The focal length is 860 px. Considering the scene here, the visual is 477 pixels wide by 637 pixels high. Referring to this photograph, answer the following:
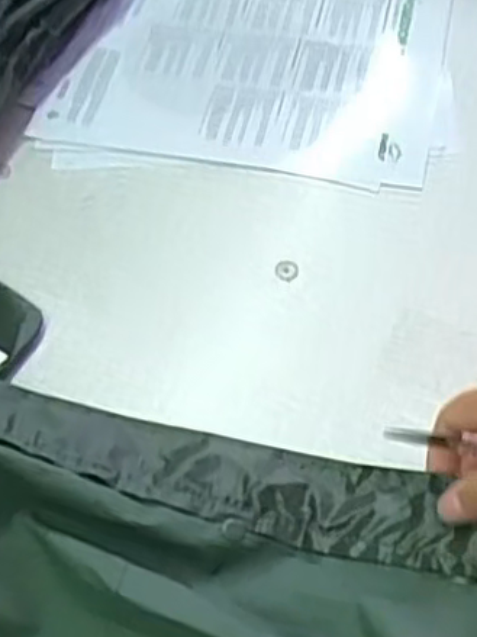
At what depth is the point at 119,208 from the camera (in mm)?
577

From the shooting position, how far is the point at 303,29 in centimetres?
65.1

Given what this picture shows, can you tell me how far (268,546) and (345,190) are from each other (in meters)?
0.241

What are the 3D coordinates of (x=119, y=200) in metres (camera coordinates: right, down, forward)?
(-0.079, -0.080, 0.581)

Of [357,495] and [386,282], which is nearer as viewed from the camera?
[357,495]

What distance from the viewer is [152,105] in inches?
24.54

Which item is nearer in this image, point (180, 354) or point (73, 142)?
point (180, 354)

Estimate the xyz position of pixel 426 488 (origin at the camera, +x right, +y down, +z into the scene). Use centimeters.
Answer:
(9.8, 8.7, 44.4)

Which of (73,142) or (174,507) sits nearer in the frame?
(174,507)

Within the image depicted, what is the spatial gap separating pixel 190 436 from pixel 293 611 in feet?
0.377

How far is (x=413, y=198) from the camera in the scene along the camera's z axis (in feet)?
1.842

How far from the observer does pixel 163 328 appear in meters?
0.531

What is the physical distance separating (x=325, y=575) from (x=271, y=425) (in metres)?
0.089

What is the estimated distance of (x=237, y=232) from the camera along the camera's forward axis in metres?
0.558

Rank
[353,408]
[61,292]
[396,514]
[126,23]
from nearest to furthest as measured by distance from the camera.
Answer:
[396,514]
[353,408]
[61,292]
[126,23]

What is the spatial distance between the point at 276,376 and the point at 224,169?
16.3 centimetres

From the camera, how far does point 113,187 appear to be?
588 millimetres

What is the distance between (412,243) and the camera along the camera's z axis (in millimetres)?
544

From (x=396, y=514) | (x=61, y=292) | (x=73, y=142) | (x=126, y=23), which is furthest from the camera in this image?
(x=126, y=23)

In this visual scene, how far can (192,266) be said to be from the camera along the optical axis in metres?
0.555

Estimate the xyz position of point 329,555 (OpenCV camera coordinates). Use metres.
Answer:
(0.047, 0.119, 0.441)

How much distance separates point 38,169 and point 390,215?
24.7 centimetres

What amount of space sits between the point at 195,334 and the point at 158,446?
0.248 feet
